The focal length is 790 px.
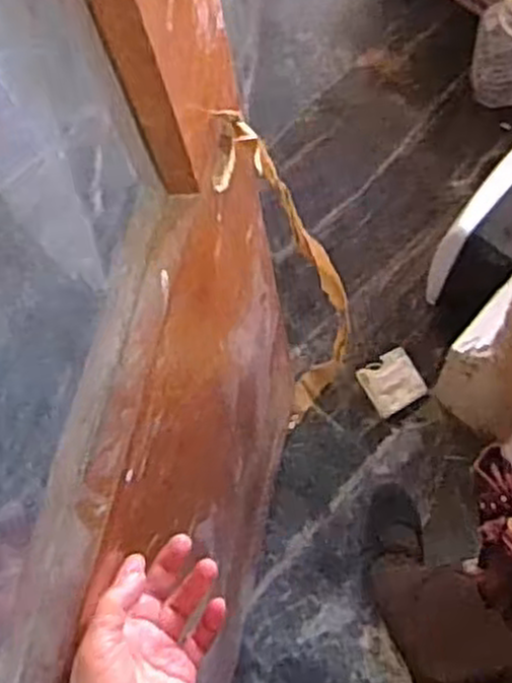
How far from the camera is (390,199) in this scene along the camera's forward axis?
156.8 cm

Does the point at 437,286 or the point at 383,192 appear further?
the point at 383,192

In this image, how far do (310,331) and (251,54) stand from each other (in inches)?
24.97

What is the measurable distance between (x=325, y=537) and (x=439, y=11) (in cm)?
112.3

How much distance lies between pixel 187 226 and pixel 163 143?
0.076 metres

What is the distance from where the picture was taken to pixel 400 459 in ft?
4.668

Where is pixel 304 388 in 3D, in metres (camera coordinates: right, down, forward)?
(0.091, 0.085, 1.440)

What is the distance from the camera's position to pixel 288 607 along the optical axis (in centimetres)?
133.6

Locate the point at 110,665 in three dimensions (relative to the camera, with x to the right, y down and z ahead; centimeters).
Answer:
(-8.1, 18.2, 46.1)

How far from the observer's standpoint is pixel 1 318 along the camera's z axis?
5.095 ft

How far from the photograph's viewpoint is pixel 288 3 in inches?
66.67

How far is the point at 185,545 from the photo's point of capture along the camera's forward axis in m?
0.552

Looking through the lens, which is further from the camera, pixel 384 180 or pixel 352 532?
pixel 384 180

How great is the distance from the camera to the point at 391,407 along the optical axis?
1.420m

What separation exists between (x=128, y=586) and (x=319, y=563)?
2.956ft

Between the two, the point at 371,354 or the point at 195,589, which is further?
the point at 371,354

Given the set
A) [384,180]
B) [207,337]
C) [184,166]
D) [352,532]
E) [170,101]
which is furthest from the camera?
[384,180]

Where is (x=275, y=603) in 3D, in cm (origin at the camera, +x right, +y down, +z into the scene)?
(3.5, 44.1, 134.2)

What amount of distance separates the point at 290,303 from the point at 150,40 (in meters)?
1.048

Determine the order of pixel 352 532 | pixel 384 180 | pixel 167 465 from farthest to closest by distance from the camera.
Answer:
1. pixel 384 180
2. pixel 352 532
3. pixel 167 465

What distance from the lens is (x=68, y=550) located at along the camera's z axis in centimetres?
51.0

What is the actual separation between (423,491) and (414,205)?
0.570 m

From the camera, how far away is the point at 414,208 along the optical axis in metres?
1.572
